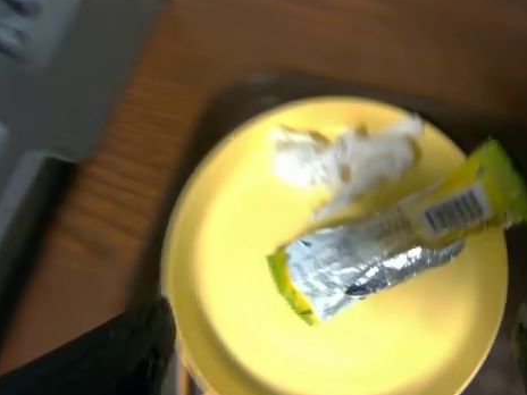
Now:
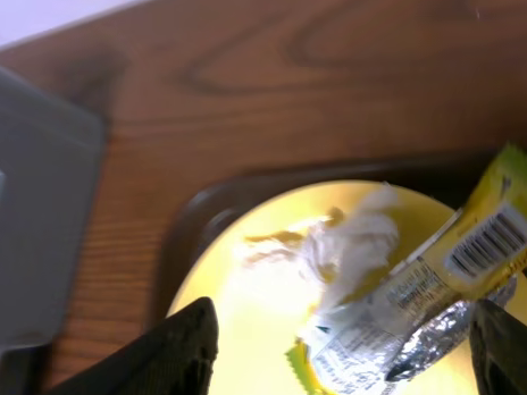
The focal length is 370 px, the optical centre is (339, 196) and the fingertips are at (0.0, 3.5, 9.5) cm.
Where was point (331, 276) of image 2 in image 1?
[347, 177]
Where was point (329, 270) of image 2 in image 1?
[348, 173]
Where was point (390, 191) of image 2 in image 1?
[417, 122]
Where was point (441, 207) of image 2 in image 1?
[454, 151]
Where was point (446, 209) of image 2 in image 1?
[458, 154]
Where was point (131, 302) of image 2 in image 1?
[160, 151]
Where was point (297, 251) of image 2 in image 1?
[324, 148]
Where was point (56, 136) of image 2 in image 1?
out of view
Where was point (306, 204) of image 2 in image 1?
[342, 113]
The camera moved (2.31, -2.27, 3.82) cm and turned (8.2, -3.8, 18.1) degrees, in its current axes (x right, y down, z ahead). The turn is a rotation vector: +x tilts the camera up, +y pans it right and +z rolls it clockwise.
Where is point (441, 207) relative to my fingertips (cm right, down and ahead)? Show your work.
Same point in image 1: (454, 151)
Lens distortion: small
Without the rotation = (454, 151) rotated by (-8.2, 3.8, -18.1) degrees = (468, 165)
Disparity in y = 165 − 207 = -42 px
Pixels from centre = 165 − 196 = -31 px
Depth = (focal length × move down − pixels from centre × move ahead) / disparity = (370 × (-2.27) − (-31) × 3.82) / (-42) = (-839.9 − (-118.42)) / (-42) = -721.48 / (-42) = 17.2 cm
Right of the camera = (x − centre x) × depth / focal length = (441 − 339) × 17.2 / 370 = 4.7 cm
Down from the camera = (y − centre y) × depth / focal length = (207 − 196) × 17.2 / 370 = 0.5 cm
Offset = (right, down, depth) − fingertips = (4.7, 0.5, 17.2) − (0.0, 3.5, 9.5) = (4.7, -3.0, 7.7) cm
Between the fingers? no
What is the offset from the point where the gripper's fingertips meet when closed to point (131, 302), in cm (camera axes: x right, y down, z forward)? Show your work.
Same point in image 1: (160, 151)
Lens distortion: small
Without the rotation = (160, 151) rotated by (-8.2, 3.8, -18.1) degrees = (192, 256)
Disparity in x = 192 − 131 = 61 px
Pixels from centre = 192 − 339 = -147 px
Depth = (focal length × move right − pixels from centre × move ahead) / disparity = (370 × 2.31 − (-147) × 3.82) / 61 = (854.7 − (-561.54)) / 61 = 1416.24 / 61 = 23.2 cm
Right of the camera ≈ -13.2 cm
Down from the camera ≈ 6.7 cm
Offset = (right, down, depth) − fingertips = (-13.2, 6.7, 23.2) − (0.0, 3.5, 9.5) = (-13.2, 3.2, 13.7) cm
Between the fingers? no
